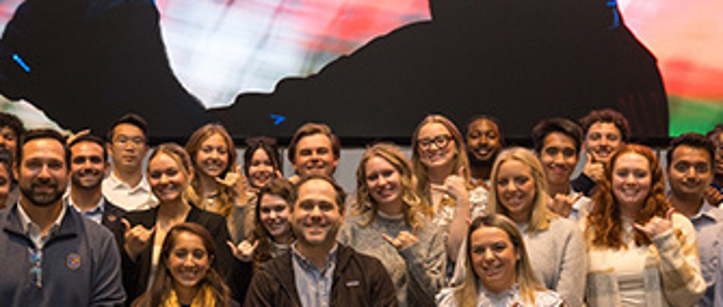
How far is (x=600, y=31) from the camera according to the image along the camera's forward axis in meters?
7.28

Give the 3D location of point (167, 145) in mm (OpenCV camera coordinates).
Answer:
(-826, -32, 4738)

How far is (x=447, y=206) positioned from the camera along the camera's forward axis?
4855 millimetres

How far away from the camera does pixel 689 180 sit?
4855 mm

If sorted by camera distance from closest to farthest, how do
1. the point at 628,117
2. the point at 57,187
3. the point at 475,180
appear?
the point at 57,187 → the point at 475,180 → the point at 628,117

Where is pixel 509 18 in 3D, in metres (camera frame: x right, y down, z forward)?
(0.95, -0.87, 7.29)

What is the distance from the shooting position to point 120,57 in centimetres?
730

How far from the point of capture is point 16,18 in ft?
23.9

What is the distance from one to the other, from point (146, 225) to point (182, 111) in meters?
2.80

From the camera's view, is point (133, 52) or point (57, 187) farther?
point (133, 52)

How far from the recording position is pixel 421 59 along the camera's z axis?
730 cm

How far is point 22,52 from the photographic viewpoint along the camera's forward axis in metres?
7.30

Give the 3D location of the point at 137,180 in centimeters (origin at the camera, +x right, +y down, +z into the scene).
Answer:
(-107, 13, 531)

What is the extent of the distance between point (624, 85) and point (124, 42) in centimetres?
324

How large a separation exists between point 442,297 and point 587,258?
2.75 ft

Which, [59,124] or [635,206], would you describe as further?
[59,124]

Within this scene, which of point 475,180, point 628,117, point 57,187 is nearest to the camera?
point 57,187

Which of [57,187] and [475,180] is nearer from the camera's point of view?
[57,187]

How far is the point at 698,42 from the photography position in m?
7.26

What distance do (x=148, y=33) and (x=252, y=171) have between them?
233cm

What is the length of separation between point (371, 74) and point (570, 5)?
1.34 metres

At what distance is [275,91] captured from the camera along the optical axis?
288 inches

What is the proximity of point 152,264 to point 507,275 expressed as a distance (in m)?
1.44
